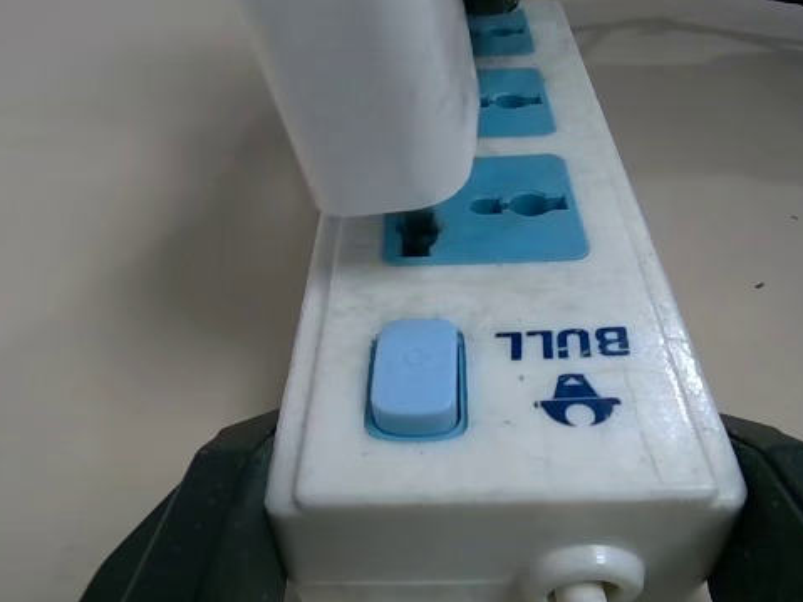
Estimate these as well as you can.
The switch appears at a camera distance of 87 millimeters.
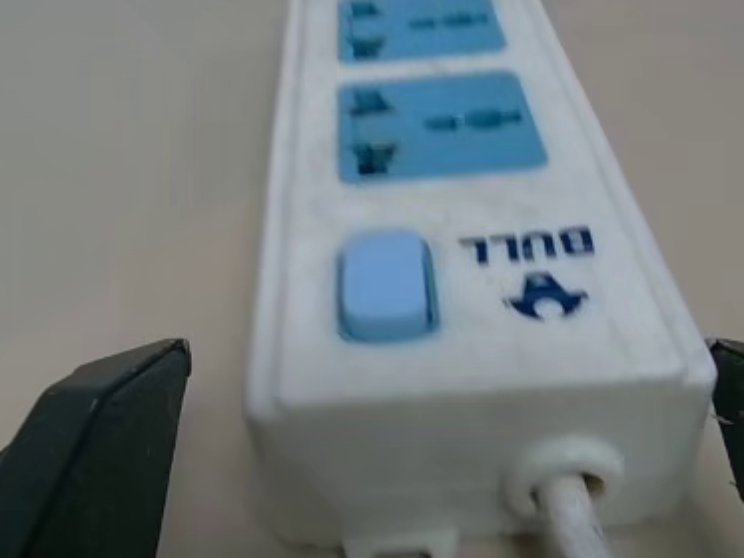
The switch appears at a camera distance of 100 millimeters.
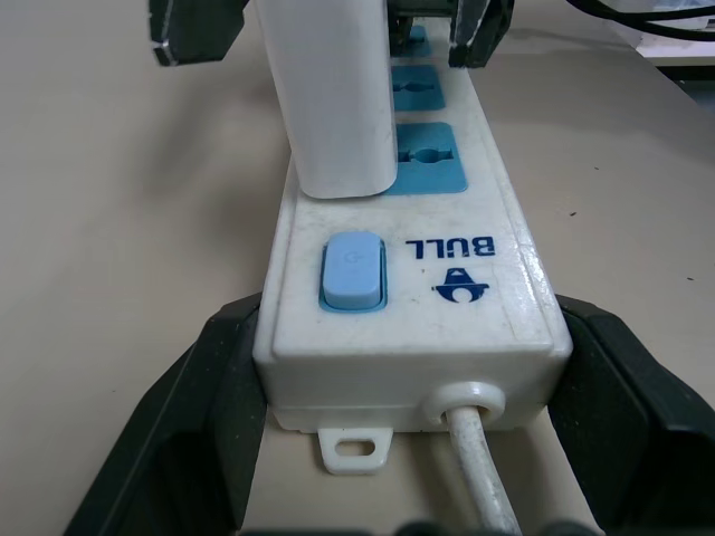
The switch appears at a camera distance of 89 millimeters.
